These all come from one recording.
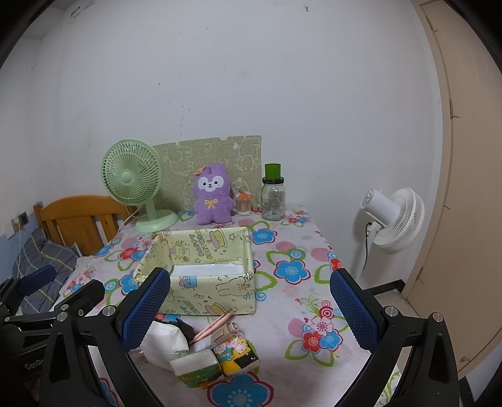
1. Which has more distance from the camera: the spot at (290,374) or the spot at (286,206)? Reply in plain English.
Of the spot at (286,206) and the spot at (290,374), the camera is farther from the spot at (286,206).
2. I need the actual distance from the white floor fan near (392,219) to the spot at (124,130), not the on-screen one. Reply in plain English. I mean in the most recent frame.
The estimated distance from the spot at (124,130) to the white floor fan near (392,219) is 113.8 centimeters.
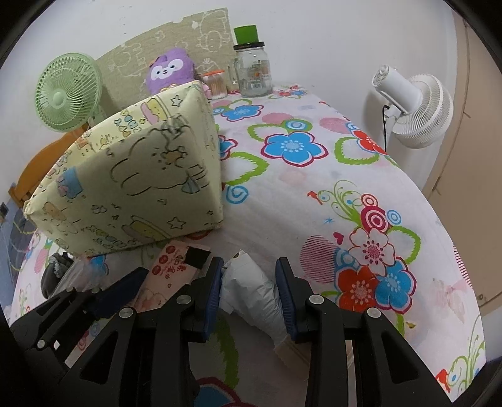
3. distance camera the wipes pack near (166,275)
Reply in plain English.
Relative to the camera, the wipes pack near (166,275) sits at a depth of 12.8 centimeters.
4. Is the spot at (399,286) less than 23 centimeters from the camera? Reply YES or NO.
YES
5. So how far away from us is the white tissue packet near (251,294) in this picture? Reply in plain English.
From the lens, the white tissue packet near (251,294) is about 9.6 centimeters away.
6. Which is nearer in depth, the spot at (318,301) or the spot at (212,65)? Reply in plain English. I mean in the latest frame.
Of the spot at (212,65) and the spot at (318,301), the one nearer the lens is the spot at (318,301).
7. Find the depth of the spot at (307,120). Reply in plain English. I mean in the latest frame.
The range from the camera to the spot at (307,120) is 27.3 centimeters.
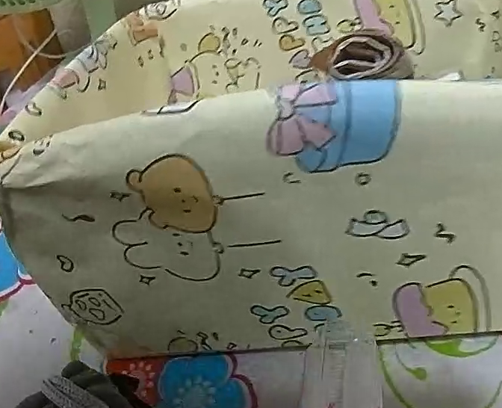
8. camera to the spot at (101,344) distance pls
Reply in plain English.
The depth of the spot at (101,344) is 15.9 centimeters.
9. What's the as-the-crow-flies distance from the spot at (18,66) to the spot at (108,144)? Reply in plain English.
The Euclidean distance from the spot at (18,66) to the spot at (108,144) measures 63.6 centimeters.
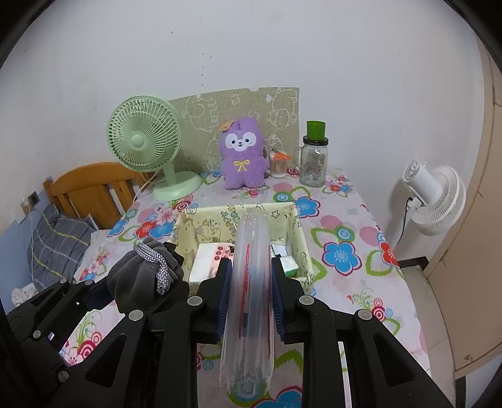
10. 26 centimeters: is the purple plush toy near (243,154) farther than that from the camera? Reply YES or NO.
YES
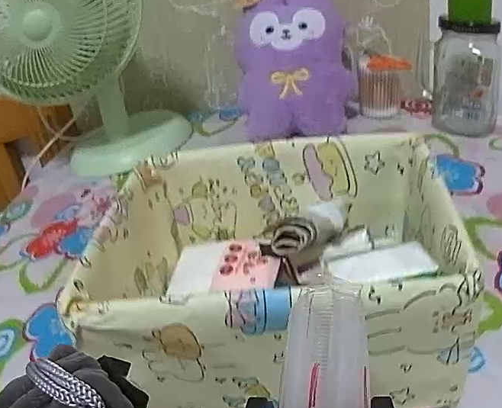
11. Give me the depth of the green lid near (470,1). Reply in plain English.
The green lid near (470,1) lies at roughly 44.0 centimeters from the camera.
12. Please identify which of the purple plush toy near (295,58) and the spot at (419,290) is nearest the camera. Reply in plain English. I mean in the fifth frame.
Between the purple plush toy near (295,58) and the spot at (419,290), the one that comes first in depth is the spot at (419,290).
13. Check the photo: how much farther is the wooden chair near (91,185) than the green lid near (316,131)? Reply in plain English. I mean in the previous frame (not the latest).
With the green lid near (316,131) set to zero depth, the wooden chair near (91,185) sits at 25.4 centimeters.
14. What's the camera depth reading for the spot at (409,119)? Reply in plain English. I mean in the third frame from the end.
The range from the camera to the spot at (409,119) is 9.3 centimeters.
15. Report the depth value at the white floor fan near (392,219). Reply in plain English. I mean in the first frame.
The white floor fan near (392,219) sits 59.9 centimeters from the camera.
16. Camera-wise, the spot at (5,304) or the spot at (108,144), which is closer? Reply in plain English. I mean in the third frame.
Of the spot at (5,304) and the spot at (108,144), the camera is closer to the spot at (108,144).
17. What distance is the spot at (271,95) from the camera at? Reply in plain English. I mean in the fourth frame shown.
Seen from the camera, the spot at (271,95) lies at a depth of 51.4 centimeters.
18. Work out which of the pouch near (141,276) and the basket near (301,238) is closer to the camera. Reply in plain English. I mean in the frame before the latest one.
Between the pouch near (141,276) and the basket near (301,238), the one more in the foreground is the pouch.
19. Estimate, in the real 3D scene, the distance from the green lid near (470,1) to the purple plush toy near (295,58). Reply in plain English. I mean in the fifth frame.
Measured in 3D, the distance from the green lid near (470,1) to the purple plush toy near (295,58) is 20.8 centimeters.
